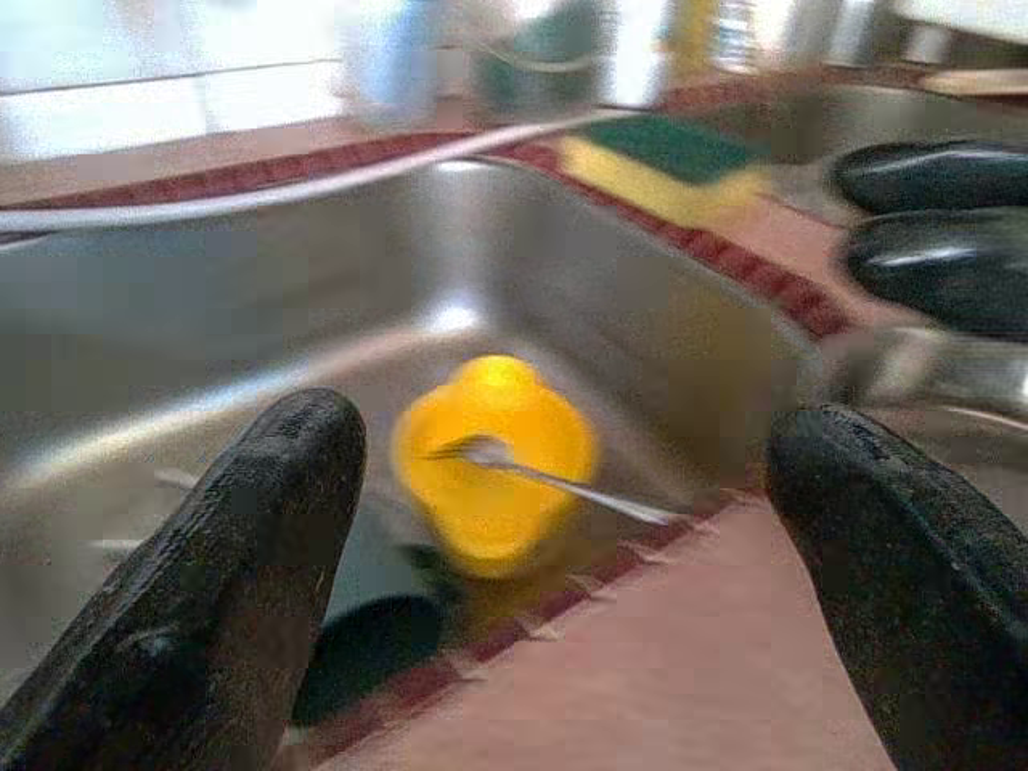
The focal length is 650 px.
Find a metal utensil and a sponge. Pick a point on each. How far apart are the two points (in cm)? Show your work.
Metal utensil: pixel (484, 450), depth ≈ 35.7 cm
Sponge: pixel (677, 169), depth ≈ 34.5 cm
Difference in the image plane ≈ 18.3 cm
Depth difference = 35.7 - 34.5 = 1.2 cm
Distance = √(difference in the image plane² + depth difference²) = √(18.3² + 1.2²) = 18.3 cm
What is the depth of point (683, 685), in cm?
15.0
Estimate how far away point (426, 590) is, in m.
0.275
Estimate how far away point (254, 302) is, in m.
0.407
